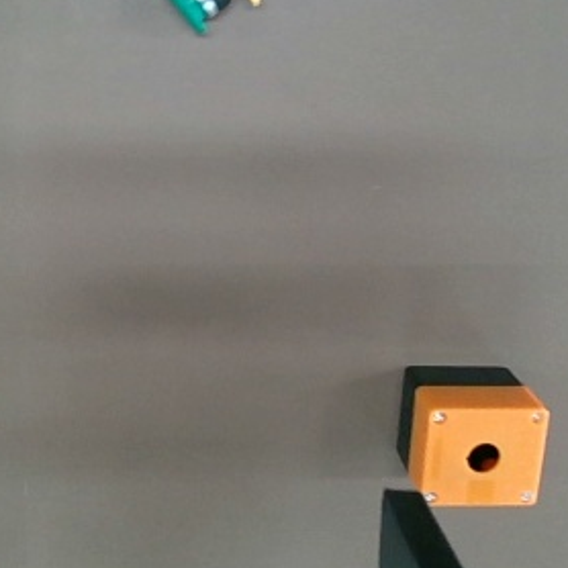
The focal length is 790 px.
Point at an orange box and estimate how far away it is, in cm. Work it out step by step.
Pixel: (477, 438)
Opposite edges: (403, 437), (546, 437)
Span in pixels = 546 - 403 = 143 px
Real span ~ 9.0 cm
Depth = focal length * real span / span in pixels = 790 * 9.0 / 143 = 49.7 cm
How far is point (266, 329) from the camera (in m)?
0.55
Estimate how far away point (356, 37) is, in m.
0.50
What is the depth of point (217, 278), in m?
0.54
